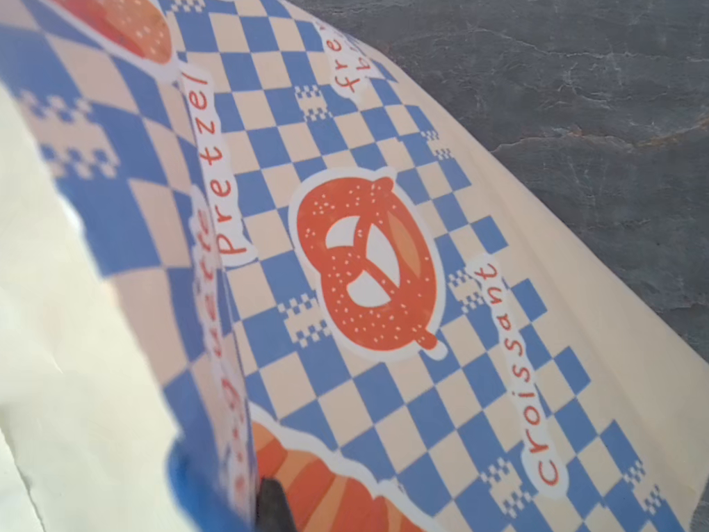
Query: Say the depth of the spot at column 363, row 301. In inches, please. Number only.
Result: 6.3
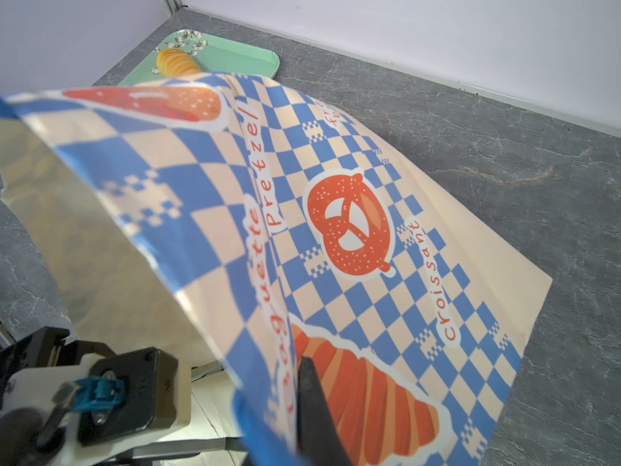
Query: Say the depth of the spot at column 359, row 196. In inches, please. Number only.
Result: 7.3
